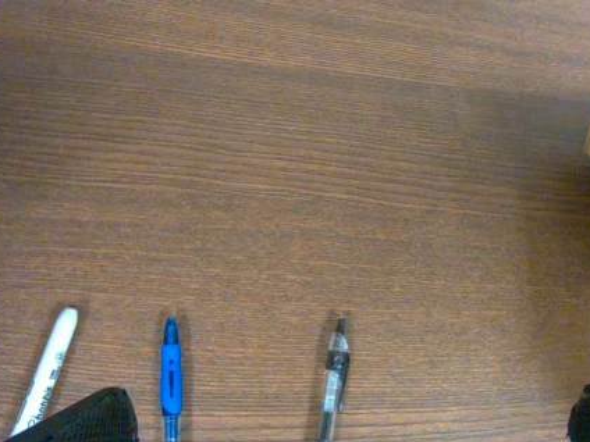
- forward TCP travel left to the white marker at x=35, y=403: 11.6 cm
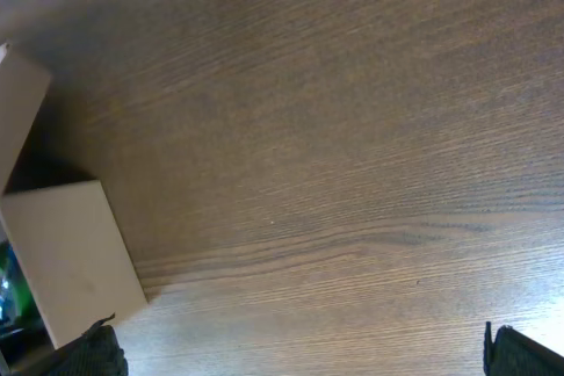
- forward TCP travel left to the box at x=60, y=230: 20.5 cm
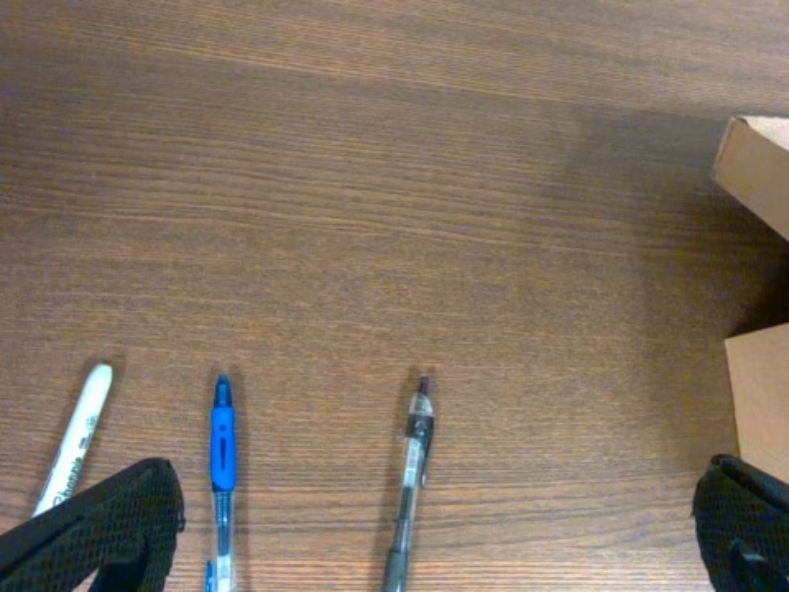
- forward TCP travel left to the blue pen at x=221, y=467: 12.7 cm
